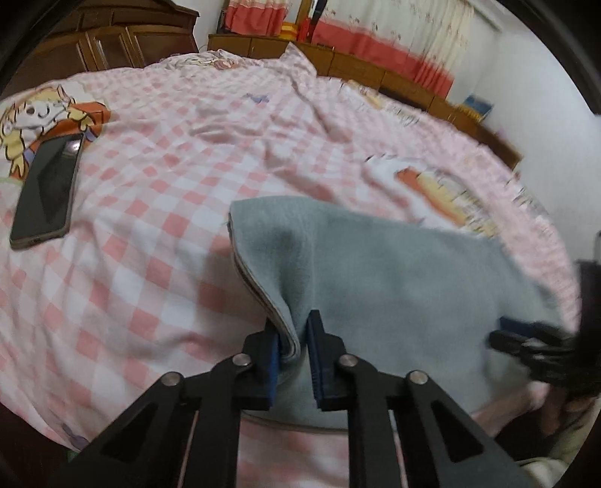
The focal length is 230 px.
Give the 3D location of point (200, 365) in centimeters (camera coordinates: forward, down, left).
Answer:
(11.2, 6.2, 5.1)

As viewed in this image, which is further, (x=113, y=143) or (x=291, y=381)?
(x=113, y=143)

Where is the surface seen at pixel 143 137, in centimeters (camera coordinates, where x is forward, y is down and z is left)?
(22.1, -15.2, 18.9)

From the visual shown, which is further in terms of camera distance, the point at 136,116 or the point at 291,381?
the point at 136,116

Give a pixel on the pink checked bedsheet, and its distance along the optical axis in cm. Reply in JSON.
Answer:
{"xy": [150, 225], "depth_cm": 13.3}

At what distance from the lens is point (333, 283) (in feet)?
0.48

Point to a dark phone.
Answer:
(47, 195)

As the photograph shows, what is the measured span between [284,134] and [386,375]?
0.35 metres

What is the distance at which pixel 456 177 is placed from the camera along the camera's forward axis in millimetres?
393

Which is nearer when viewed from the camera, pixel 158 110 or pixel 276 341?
pixel 276 341

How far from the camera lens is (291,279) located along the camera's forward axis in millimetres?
117

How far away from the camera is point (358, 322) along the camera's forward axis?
0.455 ft

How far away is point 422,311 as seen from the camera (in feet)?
0.48

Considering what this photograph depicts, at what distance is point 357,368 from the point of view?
0.07 metres

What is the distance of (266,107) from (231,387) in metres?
0.42

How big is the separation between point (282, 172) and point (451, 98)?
3247 millimetres

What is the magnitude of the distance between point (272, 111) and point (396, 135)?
0.995 ft

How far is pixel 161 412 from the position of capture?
0.159 feet

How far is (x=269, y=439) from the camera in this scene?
103 mm
